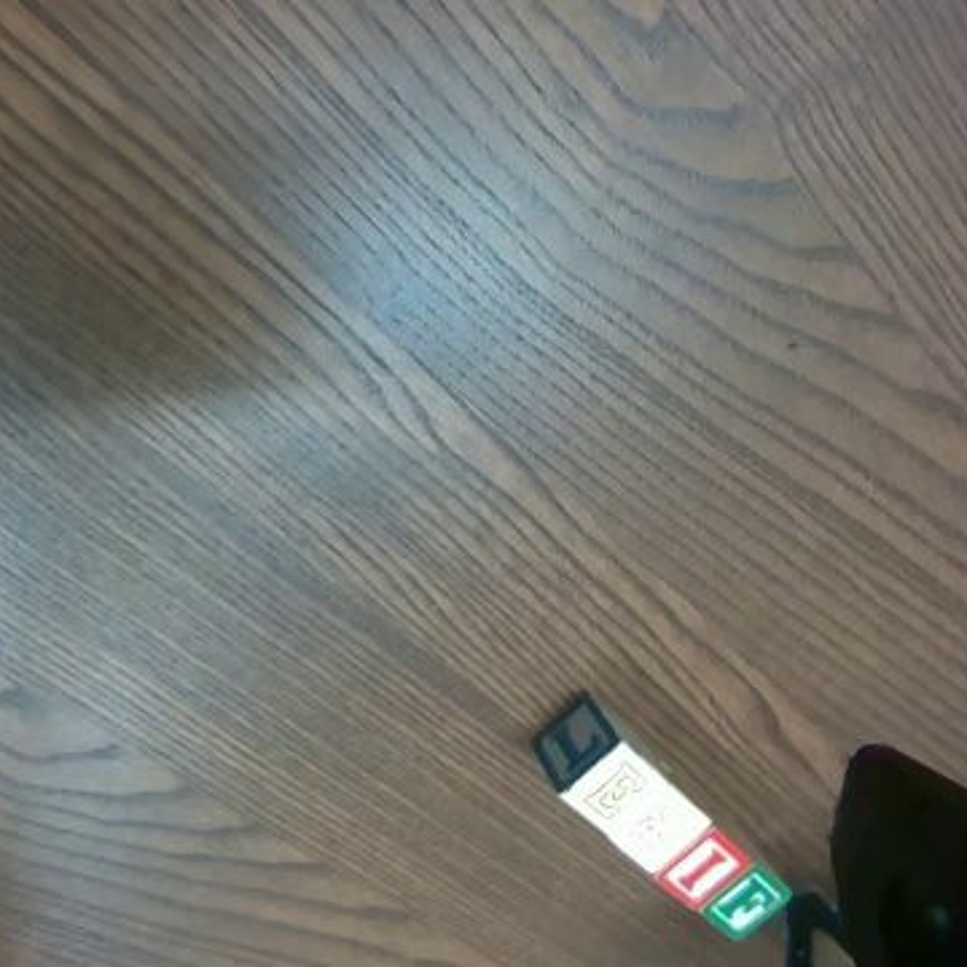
TCP line-up move for the green block located at (x=758, y=895) ... 15 cm right, 22 cm down
the green block located at (x=758, y=895) depth along approach from fingertips ... 16 cm
